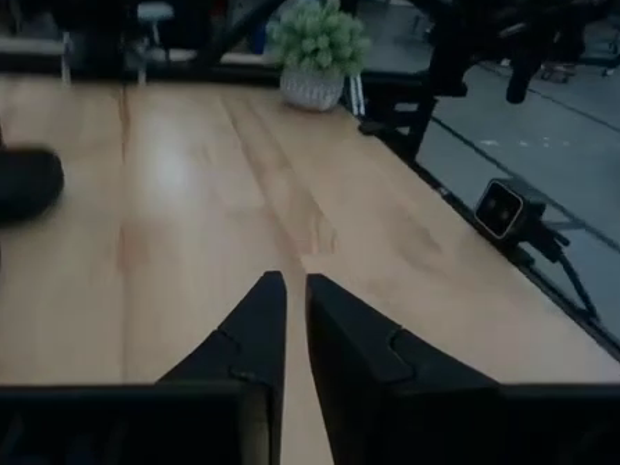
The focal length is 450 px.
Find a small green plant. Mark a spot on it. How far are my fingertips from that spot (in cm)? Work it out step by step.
Where the fingertips would meet: pixel (297, 298), depth ≈ 11.0 cm
Small green plant: pixel (318, 42), depth ≈ 60.5 cm
Ahead = object depth - fingertip depth = 60.5 - 11.0 = 49.5 cm
Right of the fingertips ≈ 7.5 cm
Down from the fingertips ≈ -25.8 cm
Distance = √(ahead² + right² + down²) = √(49.5² + 7.5² + (-25.8)²) = 56.3 cm
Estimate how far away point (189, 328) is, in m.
0.295
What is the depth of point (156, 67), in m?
0.704
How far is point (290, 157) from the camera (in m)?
0.533
